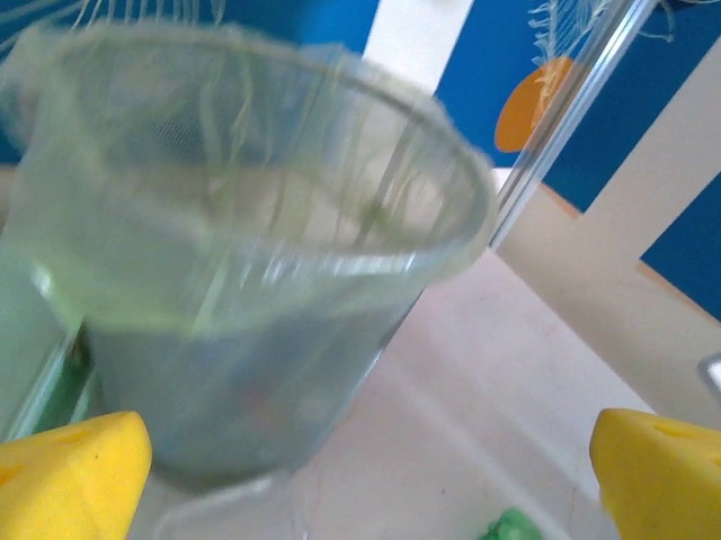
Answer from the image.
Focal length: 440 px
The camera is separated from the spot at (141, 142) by 12.6 in.
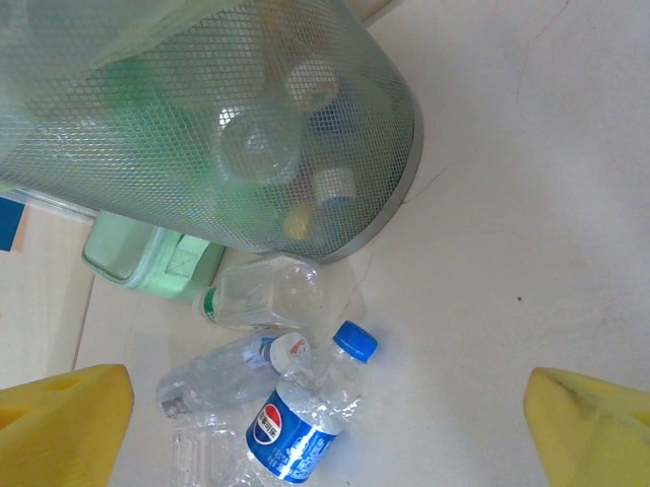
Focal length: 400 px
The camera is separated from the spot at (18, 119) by 6.5 in.
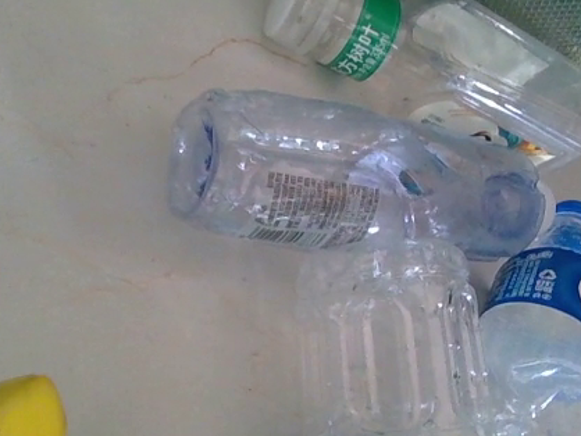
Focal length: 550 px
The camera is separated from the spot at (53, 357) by 6.4 in.
